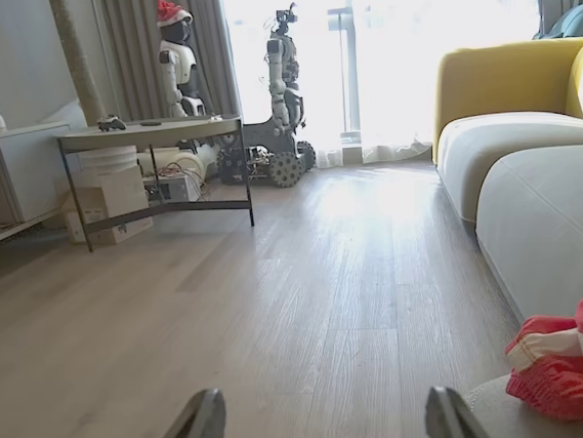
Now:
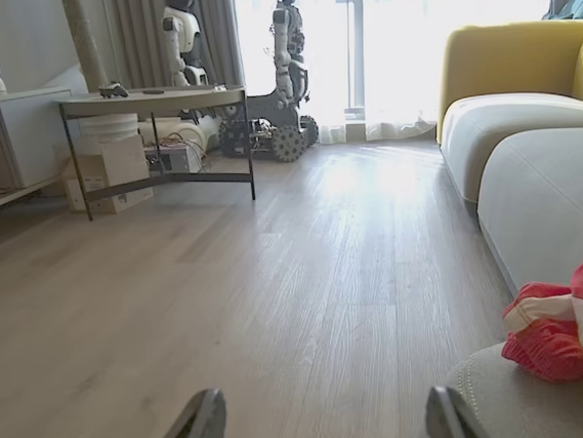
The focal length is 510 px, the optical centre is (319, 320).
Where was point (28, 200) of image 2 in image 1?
[28, 234]
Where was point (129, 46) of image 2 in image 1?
[127, 79]
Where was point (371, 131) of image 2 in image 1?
[368, 154]
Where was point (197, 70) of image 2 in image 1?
[194, 100]
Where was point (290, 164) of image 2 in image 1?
[288, 189]
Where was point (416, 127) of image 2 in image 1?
[412, 149]
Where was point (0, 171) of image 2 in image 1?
[0, 206]
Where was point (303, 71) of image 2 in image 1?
[298, 98]
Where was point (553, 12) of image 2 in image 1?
[543, 32]
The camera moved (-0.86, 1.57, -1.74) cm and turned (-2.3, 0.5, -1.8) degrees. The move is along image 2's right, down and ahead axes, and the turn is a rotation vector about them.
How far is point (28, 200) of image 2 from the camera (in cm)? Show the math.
Same point in image 1: (28, 234)
Lens distortion: small
With the camera's turn undone = (28, 234) rotated by (2.3, -0.5, 1.8) degrees = (23, 203)
Disparity in x = 23 - 28 = -5 px, too small to triangulate
Estimated depth ≈ 268.2 cm
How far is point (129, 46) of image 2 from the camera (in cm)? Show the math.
Same point in image 1: (127, 79)
Lens distortion: small
With the camera's turn undone = (127, 79) rotated by (2.3, -0.5, 1.8) degrees = (126, 46)
Disparity in x = 126 - 129 = -3 px, too small to triangulate
Estimated depth ≈ 354.6 cm
